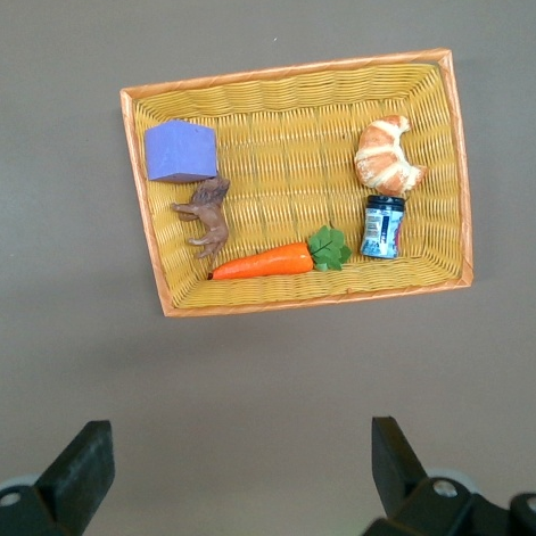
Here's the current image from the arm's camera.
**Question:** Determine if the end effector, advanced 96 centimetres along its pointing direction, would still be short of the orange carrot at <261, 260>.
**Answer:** no

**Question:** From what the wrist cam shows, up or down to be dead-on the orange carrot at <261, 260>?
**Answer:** up

